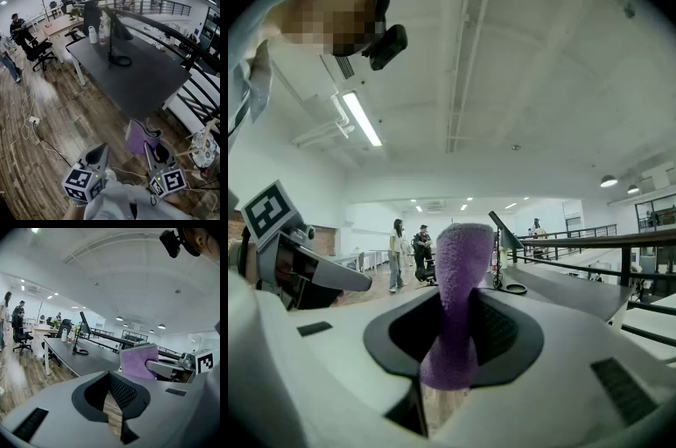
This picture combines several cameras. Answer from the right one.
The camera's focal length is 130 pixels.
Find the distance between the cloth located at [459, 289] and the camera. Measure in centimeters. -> 8.2 centimeters.
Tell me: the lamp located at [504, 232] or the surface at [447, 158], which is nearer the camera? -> The lamp located at [504, 232].
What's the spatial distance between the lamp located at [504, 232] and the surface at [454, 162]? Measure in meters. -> 2.991 meters.
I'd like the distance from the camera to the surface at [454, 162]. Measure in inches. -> 127.4 inches.
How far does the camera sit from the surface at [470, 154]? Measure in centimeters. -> 325.1 centimeters.
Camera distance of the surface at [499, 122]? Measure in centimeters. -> 241.2 centimeters.
